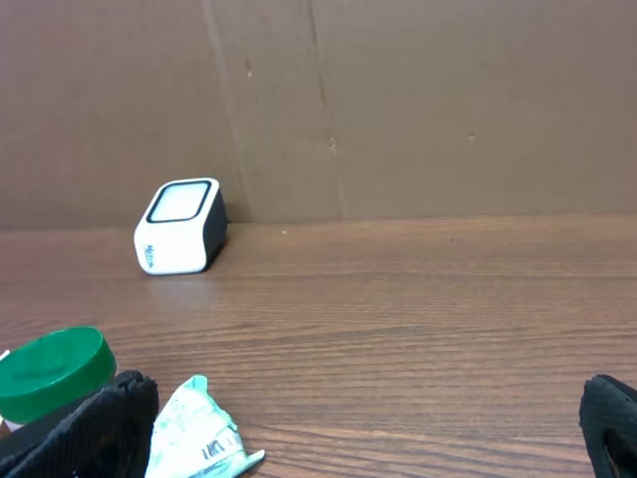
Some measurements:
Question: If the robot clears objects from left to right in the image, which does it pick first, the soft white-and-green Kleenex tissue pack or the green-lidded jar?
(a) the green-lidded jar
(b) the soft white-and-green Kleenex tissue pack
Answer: (a) the green-lidded jar

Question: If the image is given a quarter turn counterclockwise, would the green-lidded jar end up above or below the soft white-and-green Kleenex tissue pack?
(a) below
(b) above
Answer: (a) below

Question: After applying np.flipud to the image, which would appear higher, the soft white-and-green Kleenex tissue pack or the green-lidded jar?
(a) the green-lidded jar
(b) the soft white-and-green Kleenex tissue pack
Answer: (b) the soft white-and-green Kleenex tissue pack

